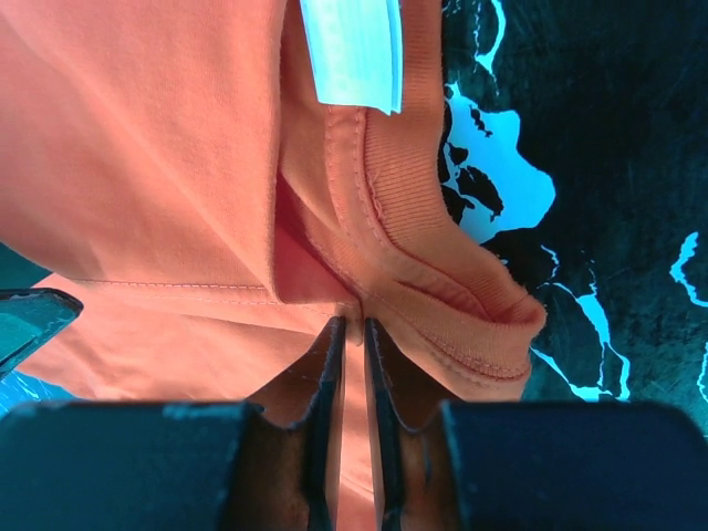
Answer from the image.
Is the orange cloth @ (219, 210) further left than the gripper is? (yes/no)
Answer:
yes
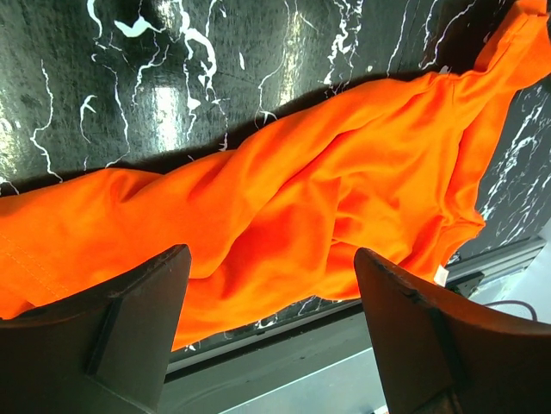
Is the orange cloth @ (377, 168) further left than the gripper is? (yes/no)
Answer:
no
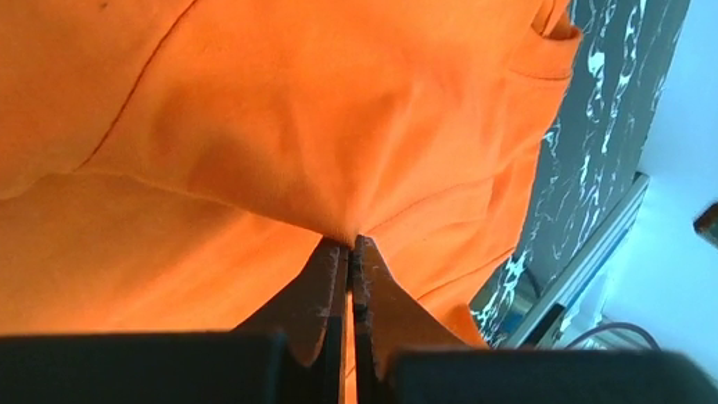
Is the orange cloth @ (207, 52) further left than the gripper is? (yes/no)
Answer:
yes
